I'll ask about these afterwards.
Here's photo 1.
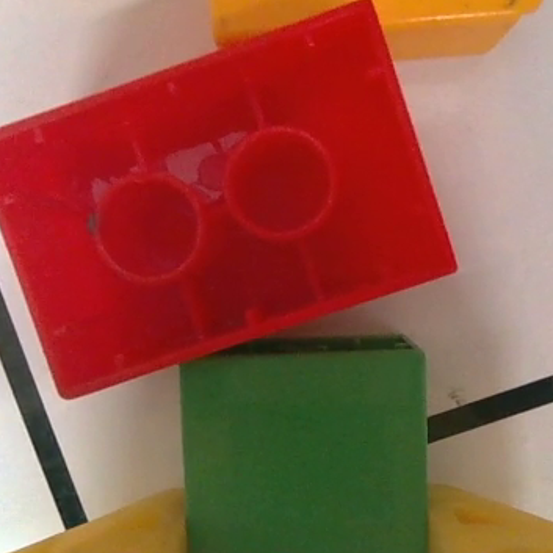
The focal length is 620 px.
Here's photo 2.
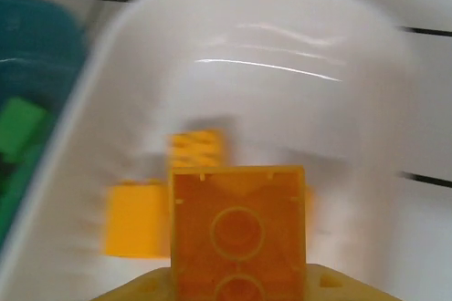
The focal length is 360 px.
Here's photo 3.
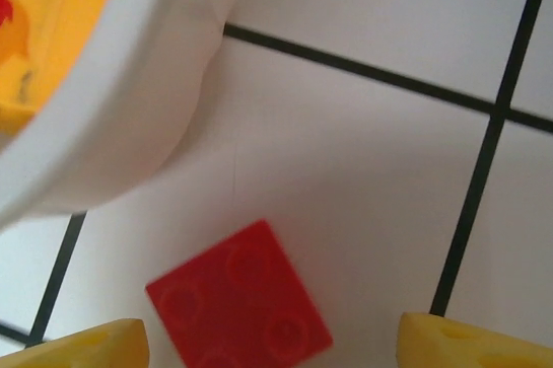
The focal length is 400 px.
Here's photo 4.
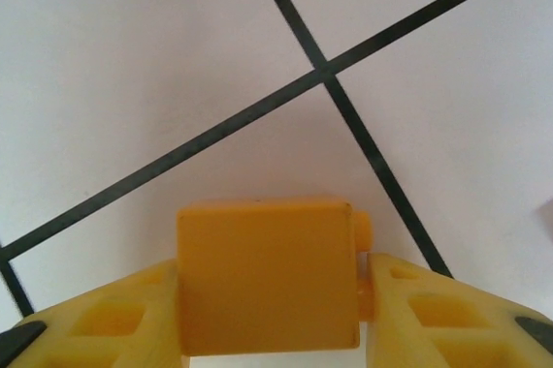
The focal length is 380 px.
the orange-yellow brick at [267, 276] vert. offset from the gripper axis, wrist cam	Up by 1.1 cm
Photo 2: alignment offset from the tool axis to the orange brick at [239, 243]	Right by 0.0 cm, then up by 1.9 cm
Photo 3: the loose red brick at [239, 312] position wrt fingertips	Left by 0.7 cm, then up by 1.1 cm, then back by 0.4 cm
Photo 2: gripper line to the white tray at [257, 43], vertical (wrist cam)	Up by 3.6 cm
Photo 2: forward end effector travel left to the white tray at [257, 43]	16.2 cm
